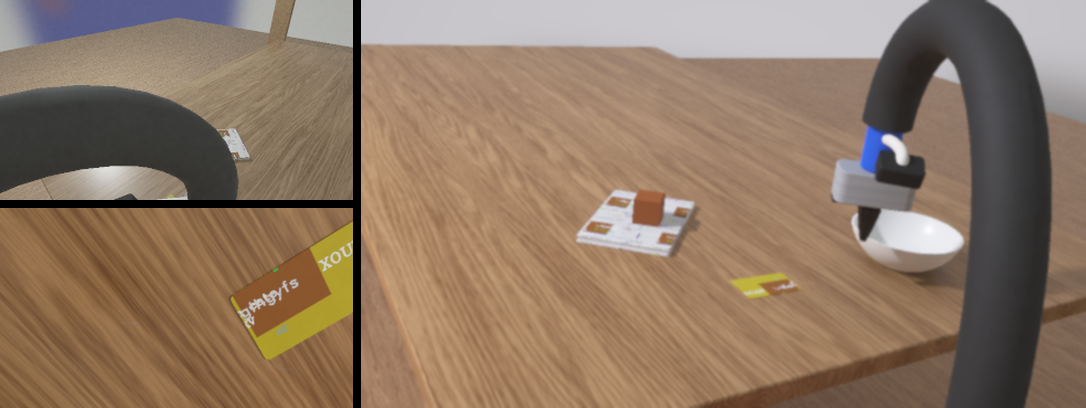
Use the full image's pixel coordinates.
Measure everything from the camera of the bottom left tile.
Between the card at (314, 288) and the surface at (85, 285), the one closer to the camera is the surface at (85, 285).
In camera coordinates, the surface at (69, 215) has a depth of 193 mm.
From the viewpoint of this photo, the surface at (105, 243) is 203 mm away.
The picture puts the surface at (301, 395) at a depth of 273 mm.
